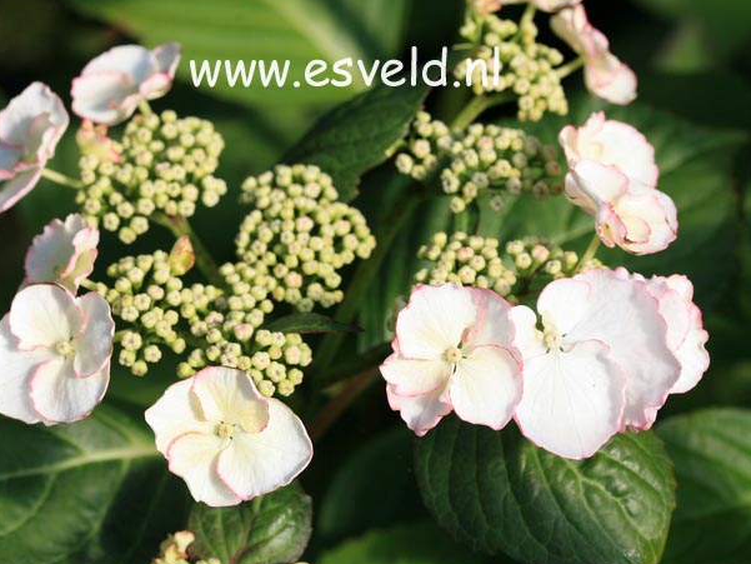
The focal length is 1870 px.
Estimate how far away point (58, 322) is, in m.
0.451
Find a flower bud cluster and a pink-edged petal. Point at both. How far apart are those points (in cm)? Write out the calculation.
Flower bud cluster: at (495, 261), depth ≈ 44.3 cm
Pink-edged petal: at (571, 400), depth ≈ 42.8 cm
Difference in the image plane ≈ 3.5 cm
Depth difference = 44.3 − 42.8 = 1.5 cm
Distance = √(difference in the image plane² + depth difference²) = √(3.5² + 1.5²) = 3.8 cm
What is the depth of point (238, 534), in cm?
46.0
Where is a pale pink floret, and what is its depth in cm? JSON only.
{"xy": [591, 363], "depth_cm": 42.8}
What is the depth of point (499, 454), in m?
0.453
